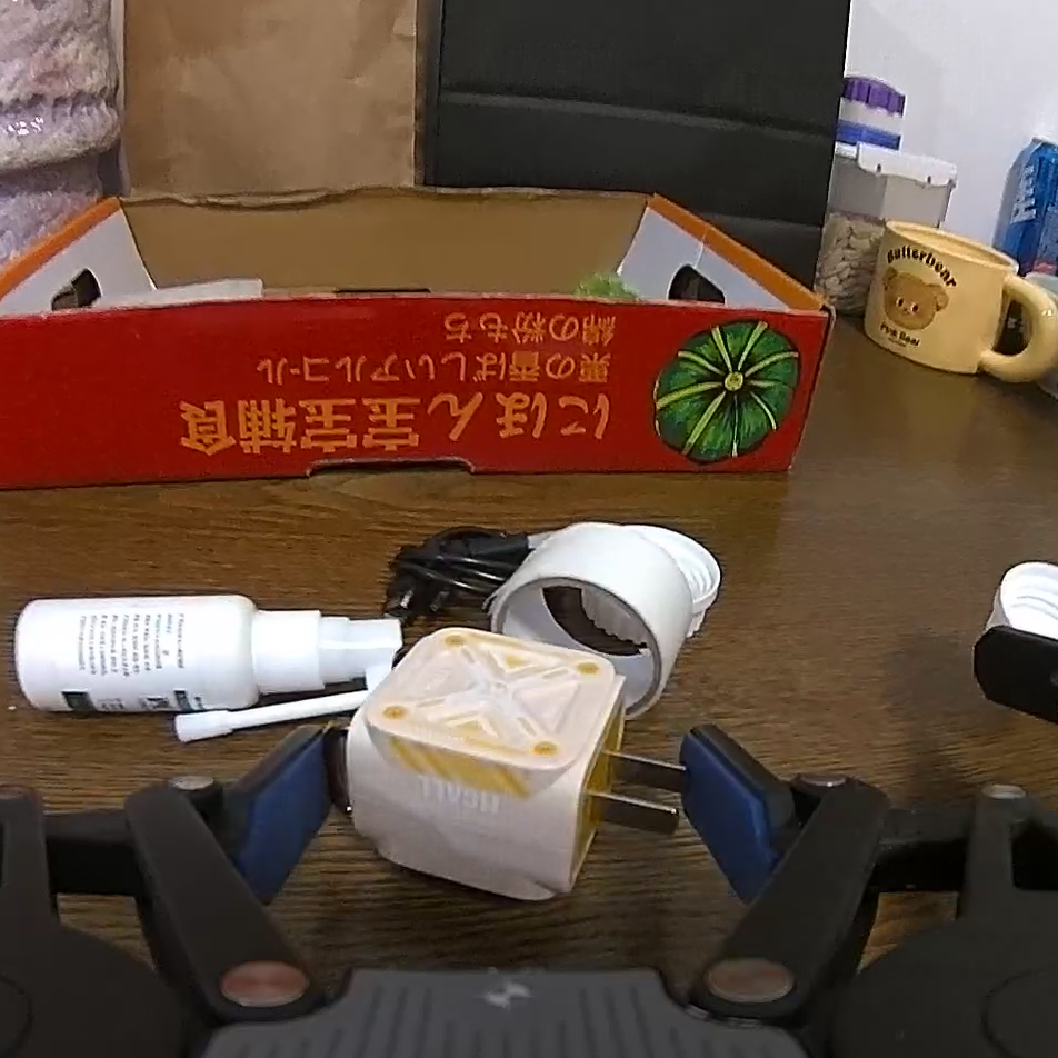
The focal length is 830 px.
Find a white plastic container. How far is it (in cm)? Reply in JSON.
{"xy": [85, 656], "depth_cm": 17.6}
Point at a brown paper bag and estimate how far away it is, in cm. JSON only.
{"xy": [270, 18], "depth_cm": 44.0}
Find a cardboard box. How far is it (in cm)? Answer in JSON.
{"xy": [171, 339], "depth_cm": 25.5}
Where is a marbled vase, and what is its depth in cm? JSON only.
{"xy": [23, 33], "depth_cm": 37.1}
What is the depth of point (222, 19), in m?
0.44
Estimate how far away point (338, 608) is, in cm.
23.7
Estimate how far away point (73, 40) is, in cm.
39.9
